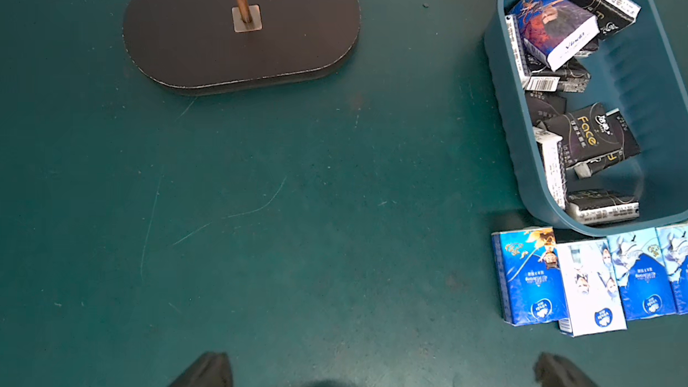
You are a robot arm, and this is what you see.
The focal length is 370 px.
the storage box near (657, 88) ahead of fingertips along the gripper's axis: 28 centimetres
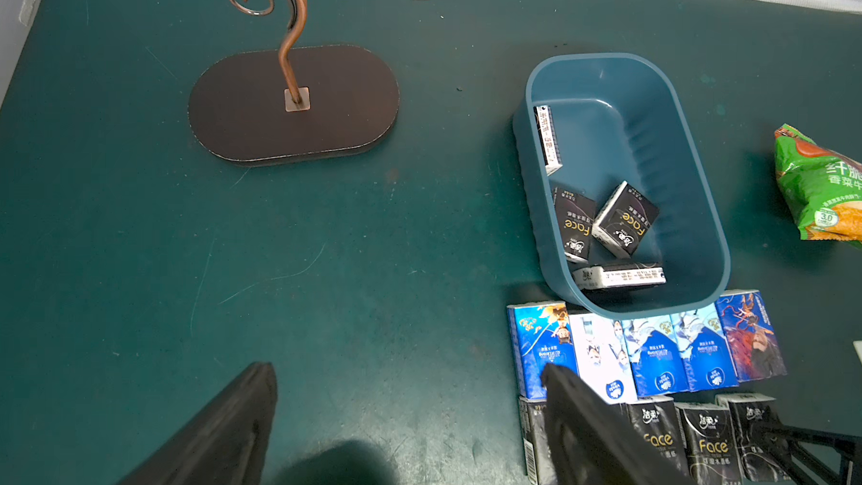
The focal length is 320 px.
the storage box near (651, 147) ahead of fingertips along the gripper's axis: 27 centimetres
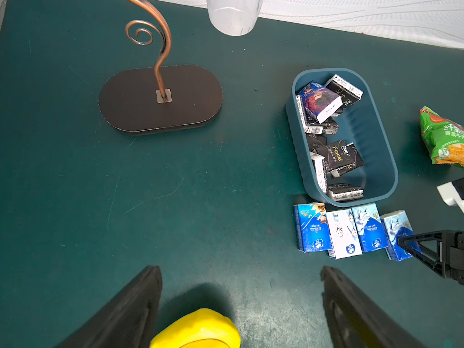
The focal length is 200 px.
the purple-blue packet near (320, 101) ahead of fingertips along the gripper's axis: 29 centimetres
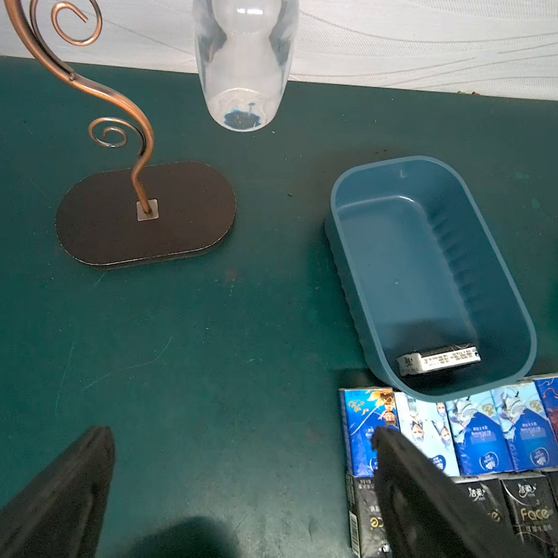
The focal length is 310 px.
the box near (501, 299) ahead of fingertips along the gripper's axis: 21 centimetres
